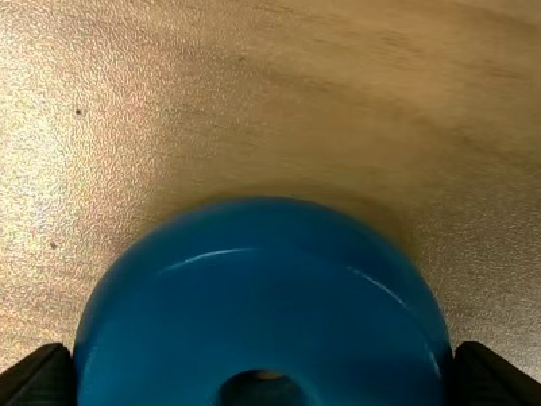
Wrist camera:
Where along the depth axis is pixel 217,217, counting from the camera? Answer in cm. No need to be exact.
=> 8
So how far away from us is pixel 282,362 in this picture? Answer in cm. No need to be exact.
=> 8
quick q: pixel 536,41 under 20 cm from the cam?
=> yes
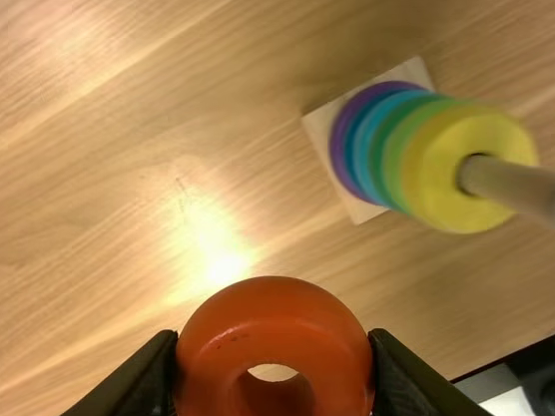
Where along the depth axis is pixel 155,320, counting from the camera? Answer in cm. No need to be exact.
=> 31
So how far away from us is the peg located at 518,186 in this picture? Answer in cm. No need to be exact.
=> 12
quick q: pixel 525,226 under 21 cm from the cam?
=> no
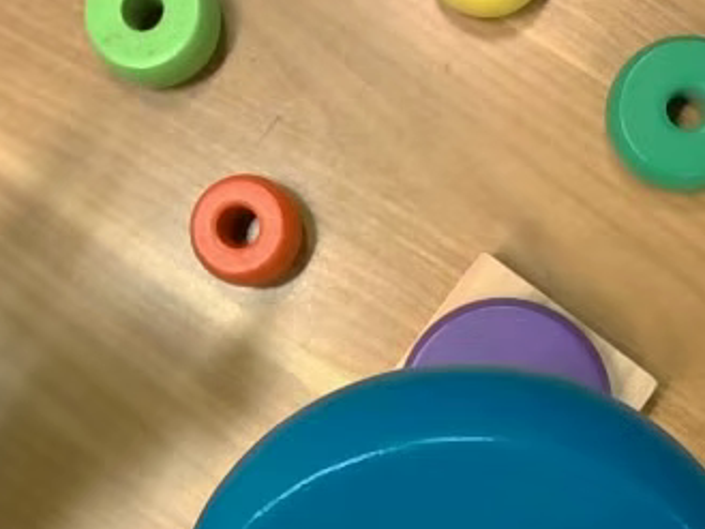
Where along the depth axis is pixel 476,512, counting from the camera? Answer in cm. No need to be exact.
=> 8
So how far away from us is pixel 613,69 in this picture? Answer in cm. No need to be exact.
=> 33
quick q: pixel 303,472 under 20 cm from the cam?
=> yes
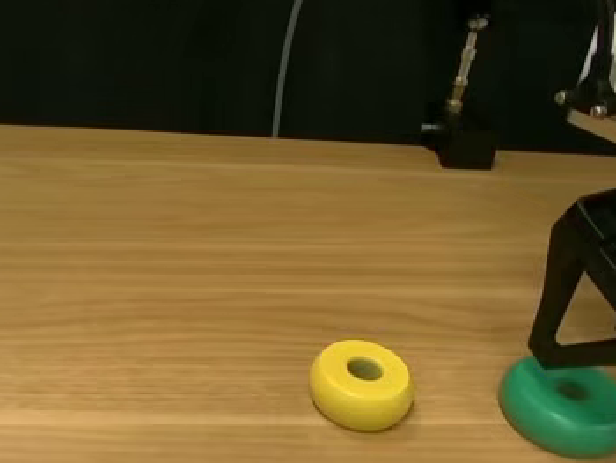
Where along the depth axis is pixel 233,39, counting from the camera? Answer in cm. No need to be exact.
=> 66
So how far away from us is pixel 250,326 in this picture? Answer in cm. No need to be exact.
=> 38
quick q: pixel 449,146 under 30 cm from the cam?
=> no
